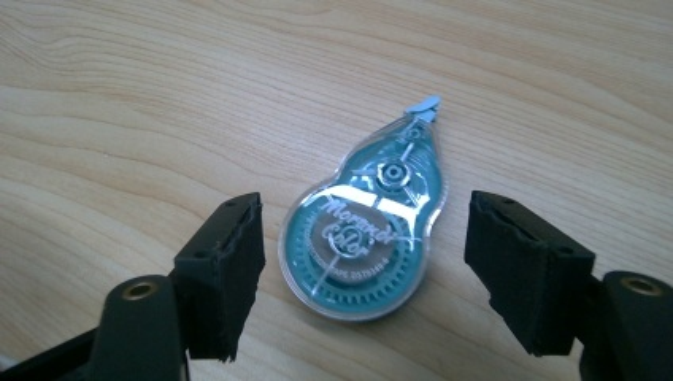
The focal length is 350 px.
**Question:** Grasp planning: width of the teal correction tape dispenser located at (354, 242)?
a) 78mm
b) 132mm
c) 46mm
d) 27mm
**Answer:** c)

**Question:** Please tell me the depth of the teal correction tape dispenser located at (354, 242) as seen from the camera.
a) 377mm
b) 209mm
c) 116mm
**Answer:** c)

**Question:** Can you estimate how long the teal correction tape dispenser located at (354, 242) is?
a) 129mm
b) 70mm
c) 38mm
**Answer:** b)

